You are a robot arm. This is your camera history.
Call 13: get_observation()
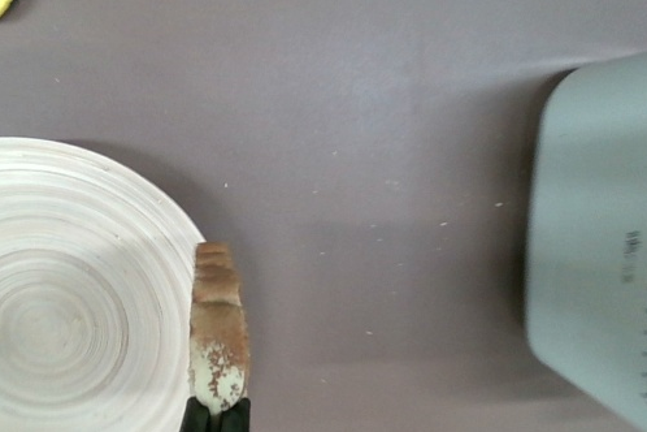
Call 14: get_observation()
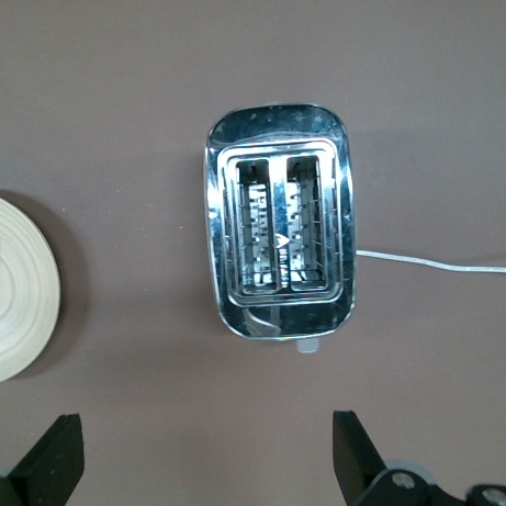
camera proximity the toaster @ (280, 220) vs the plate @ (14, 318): The toaster
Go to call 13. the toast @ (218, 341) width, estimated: 1.7 cm
